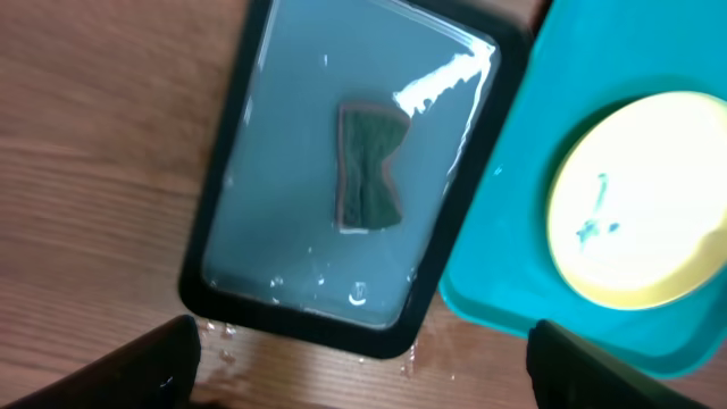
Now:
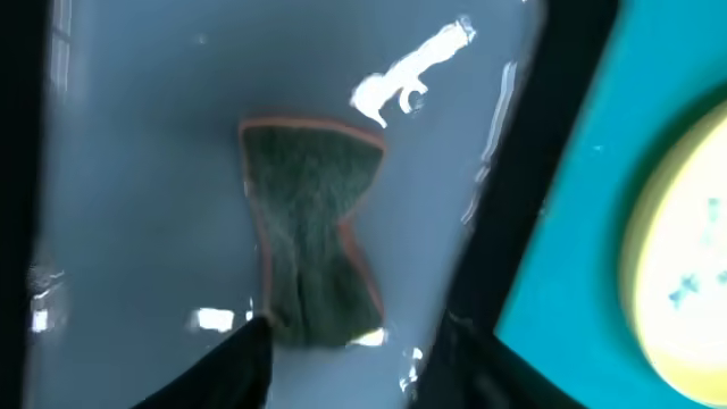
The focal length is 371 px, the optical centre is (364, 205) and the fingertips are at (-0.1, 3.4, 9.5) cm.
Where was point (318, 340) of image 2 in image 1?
[368, 224]
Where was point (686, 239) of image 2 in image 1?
[587, 198]
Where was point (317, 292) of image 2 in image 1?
[370, 197]
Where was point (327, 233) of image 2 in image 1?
[377, 166]
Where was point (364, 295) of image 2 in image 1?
[392, 204]
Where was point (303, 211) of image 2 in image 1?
[368, 152]
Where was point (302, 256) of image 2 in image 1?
[364, 177]
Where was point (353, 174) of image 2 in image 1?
[394, 136]
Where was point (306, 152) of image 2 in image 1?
[372, 123]
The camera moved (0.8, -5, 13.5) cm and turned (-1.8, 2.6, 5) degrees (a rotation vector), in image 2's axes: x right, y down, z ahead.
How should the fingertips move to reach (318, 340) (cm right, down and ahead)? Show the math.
In image 1: (368, 224)
Lens distortion: small
With the camera's turn undone = (368, 224) rotated by (1.8, -2.6, -5) degrees = (352, 213)
Shift in y = 213 − 340 = -127 px
Pixels from centre = 213 − 205 = 8 px
Depth = (focal length × move down − pixels from centre × move ahead) ÷ shift = (371 × (-5) − 8 × 13.5) ÷ (-127) = (-1855 − 108) ÷ (-127) = -1963 ÷ (-127) = 15.5 cm
Right of the camera = (x − centre x) × depth ÷ focal length = (318 − 364) × 15.5 ÷ 371 = -1.9 cm
Down from the camera = (y − centre y) × depth ÷ focal length = (340 − 205) × 15.5 ÷ 371 = 5.6 cm
From the fingertips = (right, down, depth) − fingertips = (-1.9, 5.6, 15.5) − (-0.1, 3.4, 9.5) = (-1.8, 2.2, 6.0) cm
Between the fingers? no
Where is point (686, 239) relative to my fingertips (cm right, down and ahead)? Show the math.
In image 1: (587, 198)
Lens distortion: small
With the camera's turn undone = (587, 198) rotated by (1.8, -2.6, -5) degrees = (563, 168)
Shift in x = 563 − 686 = -123 px
Pixels from centre = 563 − 364 = 199 px
Depth = (focal length × move right − pixels from centre × move ahead) ÷ shift = (371 × 0.8 − 199 × 13.5) ÷ (-123) = (296.8 − 2686.5) ÷ (-123) = -2389.7 ÷ (-123) = 19.4 cm
Right of the camera ≈ 17.1 cm
Down from the camera ≈ 1.8 cm
From the fingertips = (right, down, depth) − fingertips = (17.1, 1.8, 19.4) − (-0.1, 3.4, 9.5) = (17.2, -1.6, 9.9) cm
Between the fingers? no
